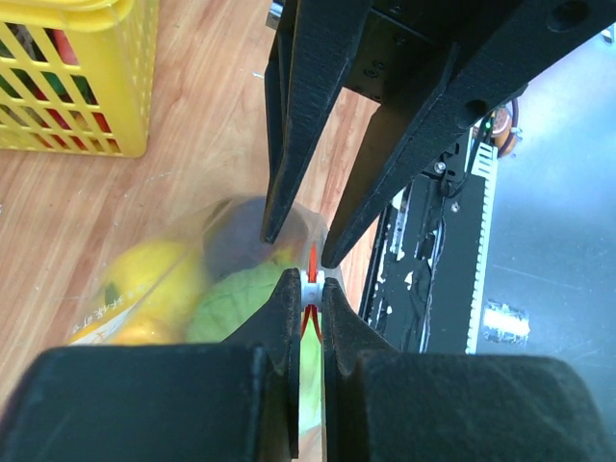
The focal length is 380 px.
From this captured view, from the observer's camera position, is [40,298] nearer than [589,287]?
Yes

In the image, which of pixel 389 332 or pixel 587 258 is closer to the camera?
pixel 389 332

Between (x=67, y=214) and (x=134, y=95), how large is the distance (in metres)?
0.150

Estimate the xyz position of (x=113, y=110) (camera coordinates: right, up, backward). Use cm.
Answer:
(-14.4, 8.9, -26.6)

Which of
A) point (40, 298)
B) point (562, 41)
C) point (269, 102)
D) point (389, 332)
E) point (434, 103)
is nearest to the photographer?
point (562, 41)

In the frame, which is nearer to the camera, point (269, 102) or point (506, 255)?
point (269, 102)

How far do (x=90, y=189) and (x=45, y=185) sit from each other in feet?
0.128

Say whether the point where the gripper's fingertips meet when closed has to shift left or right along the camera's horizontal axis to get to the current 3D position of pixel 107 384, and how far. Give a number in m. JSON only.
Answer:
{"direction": "left", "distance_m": 0.017}

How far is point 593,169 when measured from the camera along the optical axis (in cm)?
52.0

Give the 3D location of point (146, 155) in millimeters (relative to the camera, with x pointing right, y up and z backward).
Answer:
(-169, 80, -379)

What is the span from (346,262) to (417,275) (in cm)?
8.3

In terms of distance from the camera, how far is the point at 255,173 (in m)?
0.402

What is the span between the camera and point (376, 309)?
40.1cm

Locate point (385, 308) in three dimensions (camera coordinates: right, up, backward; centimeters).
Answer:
(7.7, -8.0, -40.4)

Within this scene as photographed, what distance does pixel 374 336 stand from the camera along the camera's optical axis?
86 mm

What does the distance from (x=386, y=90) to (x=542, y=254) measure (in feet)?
1.341

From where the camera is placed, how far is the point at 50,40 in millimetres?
192

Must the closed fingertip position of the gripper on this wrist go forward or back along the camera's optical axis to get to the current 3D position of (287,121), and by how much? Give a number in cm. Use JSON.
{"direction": "back", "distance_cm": 3.2}

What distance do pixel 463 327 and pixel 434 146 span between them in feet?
1.143

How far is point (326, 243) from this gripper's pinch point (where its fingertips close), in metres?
0.018

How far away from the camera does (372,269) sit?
0.411 meters

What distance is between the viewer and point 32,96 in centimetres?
24.8

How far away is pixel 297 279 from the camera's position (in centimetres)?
13.4

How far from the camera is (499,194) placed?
0.472m

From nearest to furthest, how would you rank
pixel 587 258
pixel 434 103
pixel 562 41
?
pixel 562 41 → pixel 434 103 → pixel 587 258

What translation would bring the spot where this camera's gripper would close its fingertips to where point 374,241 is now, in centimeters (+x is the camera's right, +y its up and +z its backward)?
(6.9, 1.1, -27.0)

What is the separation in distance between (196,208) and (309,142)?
0.923 ft
